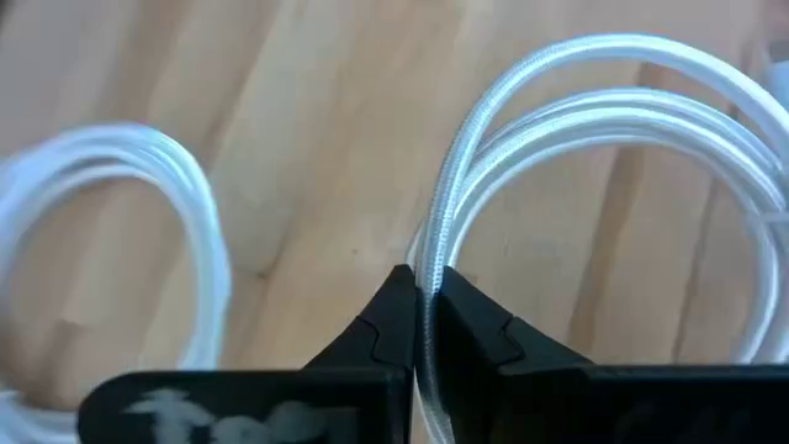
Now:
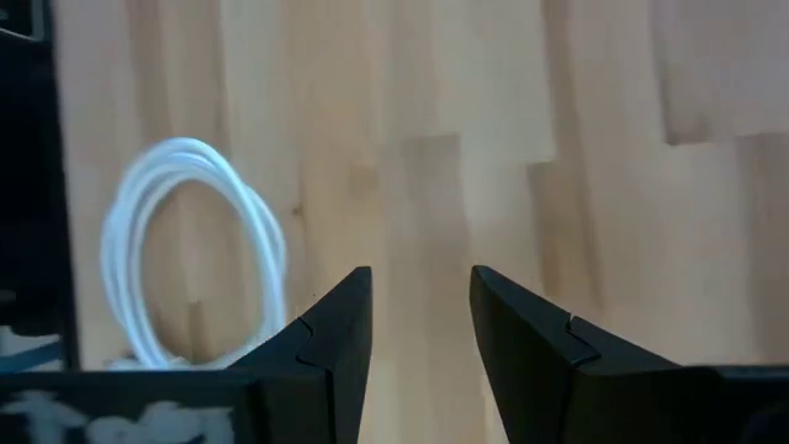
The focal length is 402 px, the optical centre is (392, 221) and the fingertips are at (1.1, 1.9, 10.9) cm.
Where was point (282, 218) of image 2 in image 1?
[240, 277]
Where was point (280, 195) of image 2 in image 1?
[251, 251]
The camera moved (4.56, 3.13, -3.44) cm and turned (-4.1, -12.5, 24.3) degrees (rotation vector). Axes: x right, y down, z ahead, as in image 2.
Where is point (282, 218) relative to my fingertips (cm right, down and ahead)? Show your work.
Match in image 1: (240, 277)
Lens distortion: small
Without the rotation = (240, 277) rotated by (4.1, 12.5, -24.3) degrees = (361, 283)
Parallax in x = 361 - 282 = 79 px
Pixels from centre = 361 - 392 = -31 px
Depth = (focal length · move right - pixels from centre · move ahead) / parallax = (402 · 4.56 - (-31) · (-3.44)) / 79 = (1833.12 - 106.64) / 79 = 1726.48 / 79 = 21.9 cm
Right of the camera = (x - centre x) · depth / focal length = (282 - 392) · 21.9 / 402 = -6.0 cm
Down from the camera = (y - centre y) · depth / focal length = (218 - 221) · 21.9 / 402 = -0.2 cm
Offset = (right, down, depth) - fingertips = (-6.0, -0.2, 21.9) - (1.1, 1.9, 10.9) = (-7.1, -2.1, 11.0) cm
Between the fingers? no
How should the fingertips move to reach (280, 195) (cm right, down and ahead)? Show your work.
Match in image 1: (251, 251)
Lens distortion: small
Without the rotation = (251, 251) rotated by (4.1, 12.5, -24.3) degrees = (359, 257)
Parallax in x = 359 - 280 = 79 px
Pixels from centre = 359 - 392 = -33 px
Depth = (focal length · move right - pixels from centre · move ahead) / parallax = (402 · 4.56 - (-33) · (-3.44)) / 79 = (1833.12 - 113.52) / 79 = 1719.6 / 79 = 21.8 cm
Right of the camera = (x - centre x) · depth / focal length = (280 - 392) · 21.8 / 402 = -6.1 cm
Down from the camera = (y - centre y) · depth / focal length = (195 - 221) · 21.8 / 402 = -1.4 cm
Offset = (right, down, depth) - fingertips = (-6.1, -1.4, 21.8) - (1.1, 1.9, 10.9) = (-7.2, -3.3, 10.9) cm
Between the fingers? no
